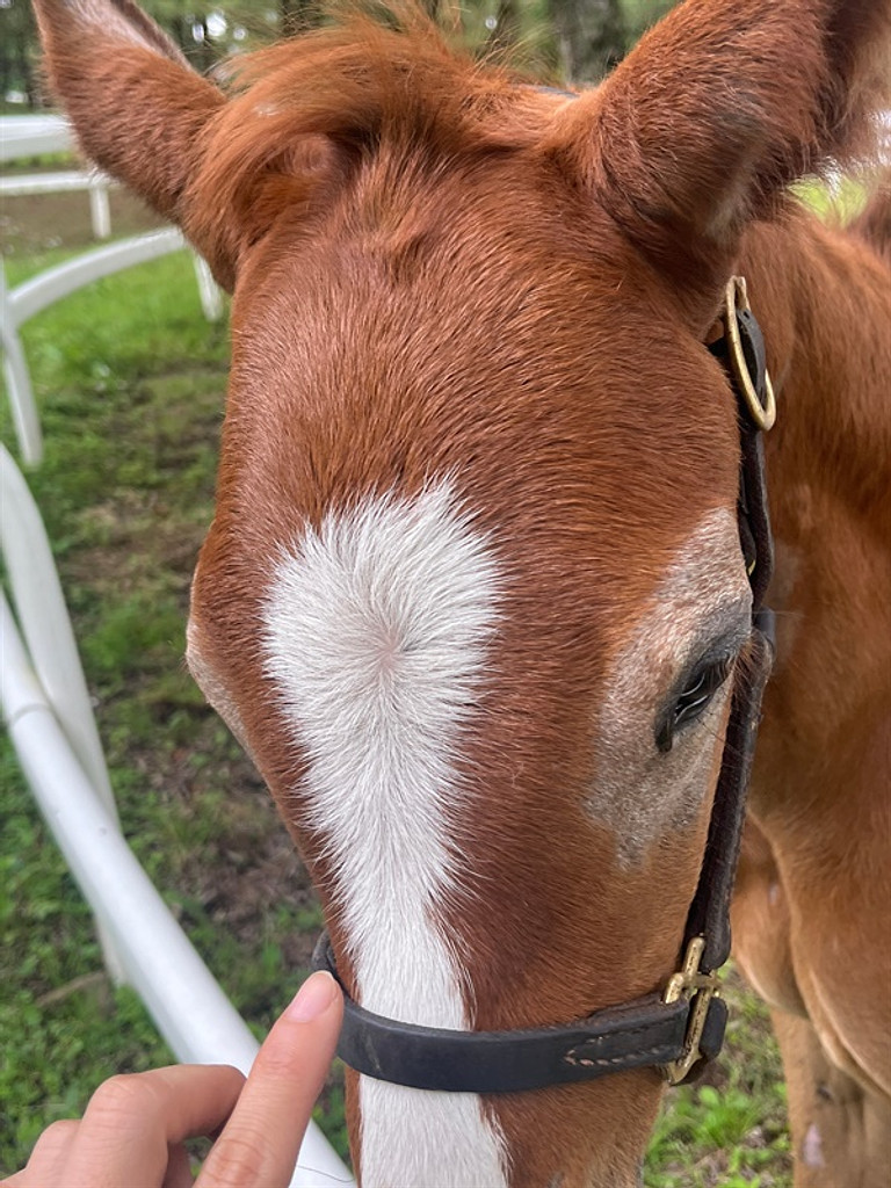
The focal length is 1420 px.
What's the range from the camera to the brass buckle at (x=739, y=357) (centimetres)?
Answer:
48.1
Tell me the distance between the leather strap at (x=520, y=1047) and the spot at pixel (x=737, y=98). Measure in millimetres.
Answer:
305
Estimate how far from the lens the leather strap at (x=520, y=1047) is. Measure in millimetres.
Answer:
457
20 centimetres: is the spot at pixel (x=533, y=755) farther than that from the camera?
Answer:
yep
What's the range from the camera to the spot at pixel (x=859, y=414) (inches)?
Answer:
22.3
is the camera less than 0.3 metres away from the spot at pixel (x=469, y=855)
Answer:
nope
